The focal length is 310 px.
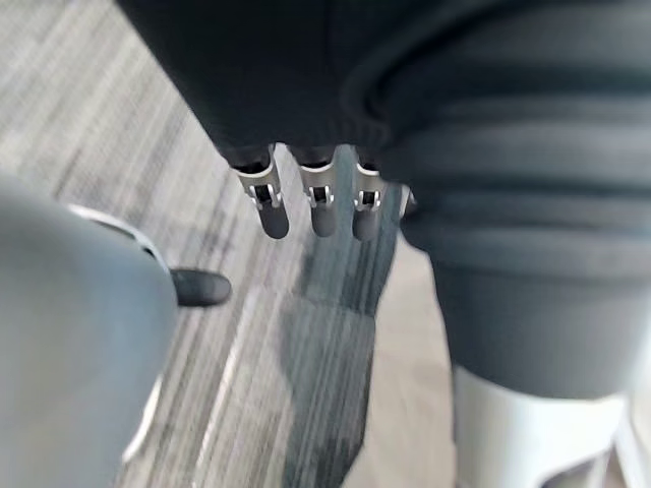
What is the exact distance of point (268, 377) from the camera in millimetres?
538

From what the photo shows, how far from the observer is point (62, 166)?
47.6cm

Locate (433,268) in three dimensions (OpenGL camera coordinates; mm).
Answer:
(19, -3, -61)

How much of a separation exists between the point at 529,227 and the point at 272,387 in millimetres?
563

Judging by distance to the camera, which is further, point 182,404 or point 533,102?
point 182,404

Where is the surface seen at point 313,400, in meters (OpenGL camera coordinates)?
(-0.039, -0.266, -0.563)

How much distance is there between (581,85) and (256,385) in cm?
57.4

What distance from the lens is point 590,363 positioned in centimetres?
4.8

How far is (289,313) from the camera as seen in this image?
56.9 cm

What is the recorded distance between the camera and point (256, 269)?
558mm

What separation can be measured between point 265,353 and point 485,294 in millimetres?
538

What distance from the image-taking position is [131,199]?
0.502m

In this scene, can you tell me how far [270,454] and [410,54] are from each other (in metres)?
0.614

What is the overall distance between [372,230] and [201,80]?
126 mm

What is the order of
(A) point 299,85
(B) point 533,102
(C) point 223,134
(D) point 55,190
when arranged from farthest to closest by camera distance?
1. (D) point 55,190
2. (C) point 223,134
3. (A) point 299,85
4. (B) point 533,102

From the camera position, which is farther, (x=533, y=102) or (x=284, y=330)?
(x=284, y=330)

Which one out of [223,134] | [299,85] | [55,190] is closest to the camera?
[299,85]

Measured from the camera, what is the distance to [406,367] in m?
0.317

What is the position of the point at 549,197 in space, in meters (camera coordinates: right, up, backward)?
(0.032, 0.008, -0.047)

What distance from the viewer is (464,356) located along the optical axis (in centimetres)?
6.1

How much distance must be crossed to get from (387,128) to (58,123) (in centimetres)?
63.6

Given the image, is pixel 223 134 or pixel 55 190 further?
pixel 55 190

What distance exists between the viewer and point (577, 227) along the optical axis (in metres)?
0.047
